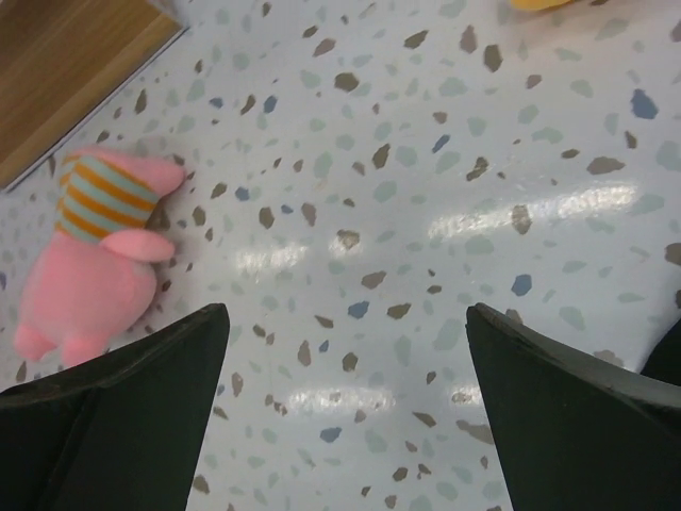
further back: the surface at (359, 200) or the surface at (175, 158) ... The surface at (175, 158).
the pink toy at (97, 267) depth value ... 34 centimeters.
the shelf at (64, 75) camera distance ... 43 centimeters.
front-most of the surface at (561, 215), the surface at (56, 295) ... The surface at (561, 215).
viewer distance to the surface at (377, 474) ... 32 centimeters.
